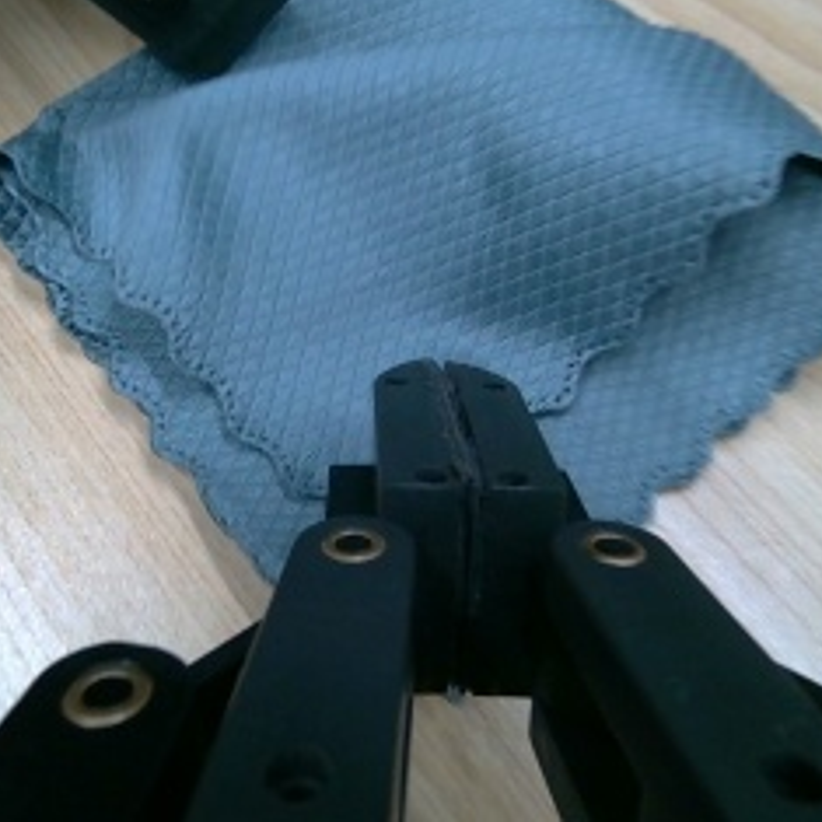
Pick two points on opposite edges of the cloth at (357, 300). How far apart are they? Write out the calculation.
True size ≈ 10.3 cm
Endpoints: (160, 454), (698, 35)
Apparent size = √((698 − 160)² + (454 − 35)²) = 682 px
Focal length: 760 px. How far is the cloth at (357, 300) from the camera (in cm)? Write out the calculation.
Depth = focal length × true size ÷ apparent size = 760 × 10.3 ÷ 682 = 11.5 cm
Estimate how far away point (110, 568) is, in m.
0.112
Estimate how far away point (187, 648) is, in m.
0.107
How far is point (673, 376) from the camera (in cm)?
12.5
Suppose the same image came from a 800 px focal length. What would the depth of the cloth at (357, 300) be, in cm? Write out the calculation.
Depth = focal length × true size ÷ apparent size = 800 × 10.3 ÷ 682 = 12.1 cm
